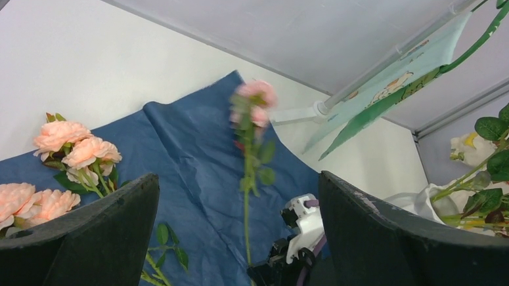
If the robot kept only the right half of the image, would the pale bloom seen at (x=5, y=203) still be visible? no
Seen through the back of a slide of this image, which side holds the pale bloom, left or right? right
